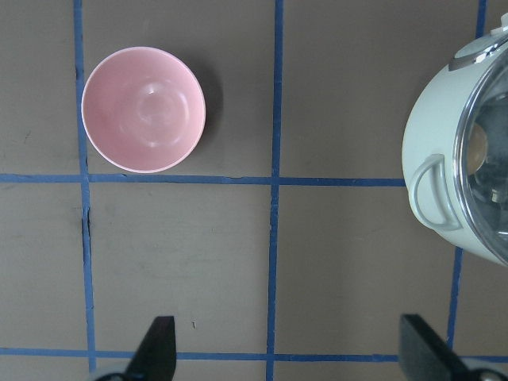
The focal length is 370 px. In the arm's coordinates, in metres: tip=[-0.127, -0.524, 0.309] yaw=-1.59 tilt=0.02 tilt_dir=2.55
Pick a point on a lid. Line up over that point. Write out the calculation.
Lid: at (480, 152)
Spot straight below the gripper: (268, 208)
Offset right in the image ≈ 0.232 m
Offset up in the image ≈ 0.068 m
Image right, in the arm's axes = (cos(yaw), sin(yaw)) = (cos(-1.59), sin(-1.59)) = (-0.019, -1.000)
Image up, in the arm's axes = (-sin(yaw), cos(yaw)) = (1.000, -0.019)
Move = offset right · image right + offset up · image up = 0.232 · (-0.019, -1.000) + 0.068 · (1.000, -0.019) = (0.064, -0.233) m
New position = tip + move = (-0.127, -0.524) + (0.064, -0.233) = (-0.063, -0.757) m
Length of the move = √(0.064² + (-0.233)²) = 0.242 m
Lined up before the move (within 0.02 m)? 0.242 ≥ 0.02, so no
